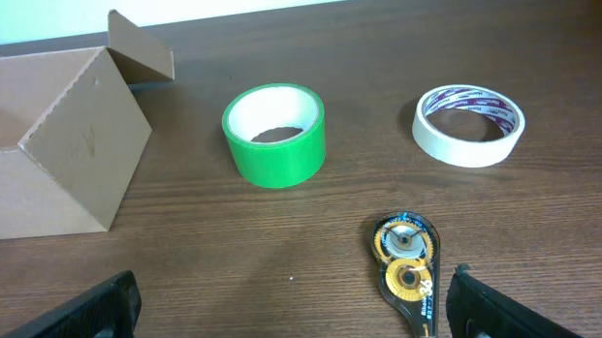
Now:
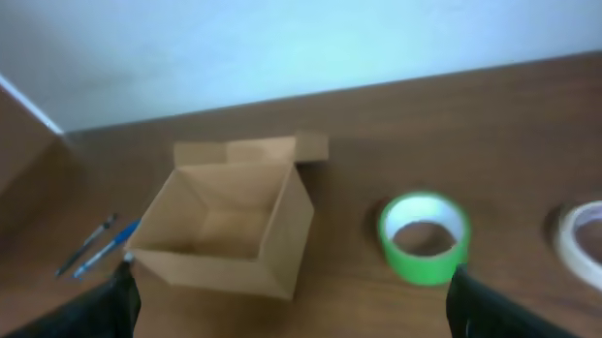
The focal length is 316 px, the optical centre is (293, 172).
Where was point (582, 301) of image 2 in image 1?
[434, 175]
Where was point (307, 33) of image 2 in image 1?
out of view
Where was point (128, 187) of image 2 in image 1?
out of view
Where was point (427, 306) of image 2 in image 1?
[282, 208]
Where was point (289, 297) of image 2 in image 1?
[105, 228]
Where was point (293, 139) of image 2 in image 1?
[112, 29]
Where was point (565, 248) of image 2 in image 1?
[418, 127]
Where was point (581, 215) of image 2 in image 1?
[428, 98]
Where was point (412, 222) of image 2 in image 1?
[269, 129]
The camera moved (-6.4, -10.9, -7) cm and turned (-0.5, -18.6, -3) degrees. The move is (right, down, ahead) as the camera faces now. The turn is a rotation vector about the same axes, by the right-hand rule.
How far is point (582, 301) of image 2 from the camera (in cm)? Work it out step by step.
Match in image 1: (434, 175)
Lens distortion: small
Without the rotation = (434, 175) rotated by (0.5, 18.6, 3) degrees = (584, 185)
Disparity in y = 185 − 301 = -116 px
Pixels from centre = 185 − 172 = 13 px
Depth = (focal length × move down − pixels from centre × move ahead) / disparity = (316 × (-10.9) − 13 × (-7)) / (-116) = (-3444.4 − (-91)) / (-116) = -3353.4 / (-116) = 28.9 cm
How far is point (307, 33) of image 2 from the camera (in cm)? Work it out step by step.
Match in image 1: out of view, so can't triangulate
Depth by eye ≈ 58.2 cm
